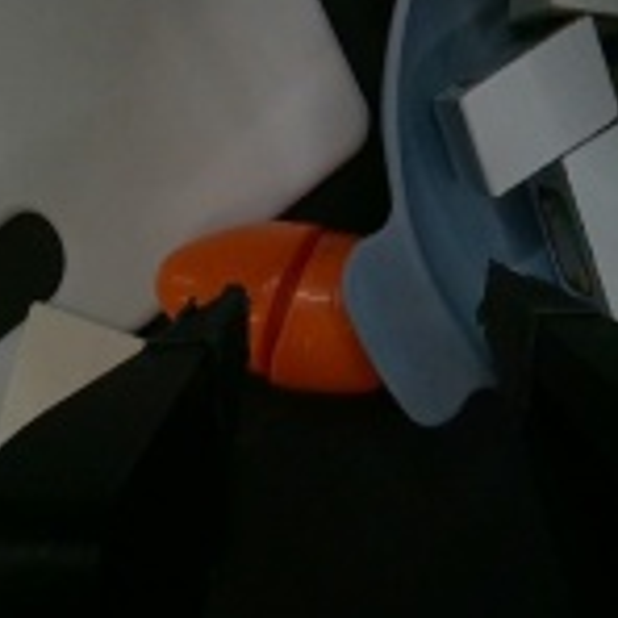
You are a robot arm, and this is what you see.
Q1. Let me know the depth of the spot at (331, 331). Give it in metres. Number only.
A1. 0.168

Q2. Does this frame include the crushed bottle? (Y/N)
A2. N

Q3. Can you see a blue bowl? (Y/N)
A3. Y

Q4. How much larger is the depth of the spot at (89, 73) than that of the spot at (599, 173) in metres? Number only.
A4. 0.040

